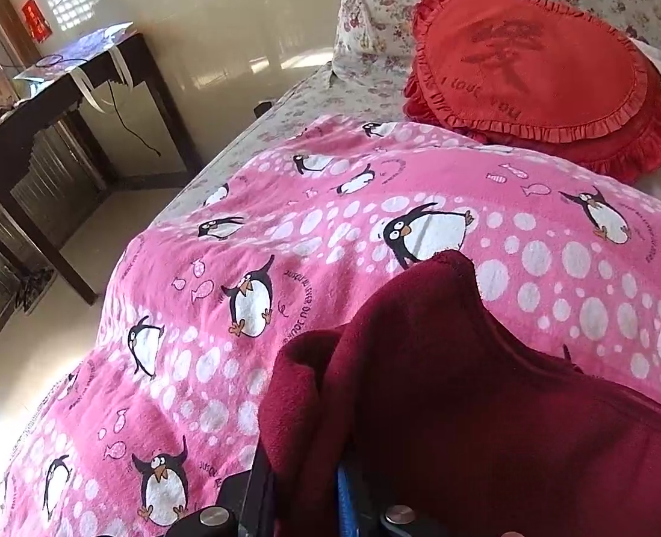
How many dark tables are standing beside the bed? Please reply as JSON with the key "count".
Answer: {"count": 1}
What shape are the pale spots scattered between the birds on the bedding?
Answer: They are round to oval.
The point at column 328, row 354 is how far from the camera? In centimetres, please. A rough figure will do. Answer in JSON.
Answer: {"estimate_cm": 12}
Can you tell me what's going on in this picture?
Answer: A gripper is holding a dark red piece of fabric over a bed with a pink penguin-print blanket, with red frilled cushions at the far end and a dark table off to the left.
